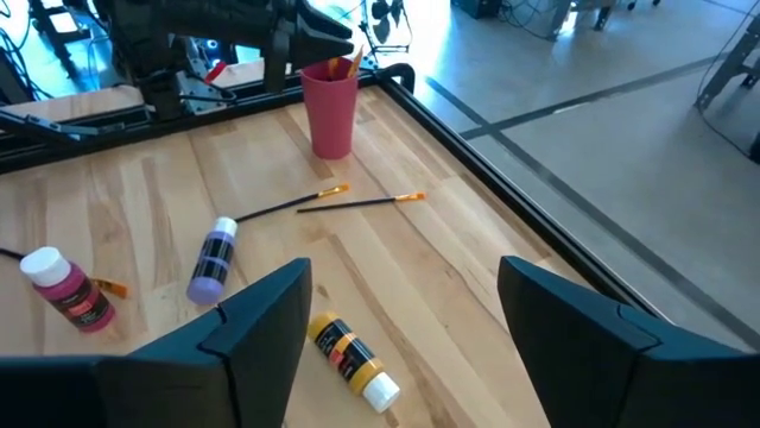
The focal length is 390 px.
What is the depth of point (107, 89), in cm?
67.1
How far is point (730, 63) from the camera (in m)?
2.214
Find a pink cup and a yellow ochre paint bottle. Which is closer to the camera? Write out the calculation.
Pink cup: at (328, 95), depth: about 49.5 cm
Yellow ochre paint bottle: at (352, 358), depth: about 34.0 cm
Comparison: 34.0 < 49.5
Closer to the camera: yellow ochre paint bottle
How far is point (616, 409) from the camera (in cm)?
6.4
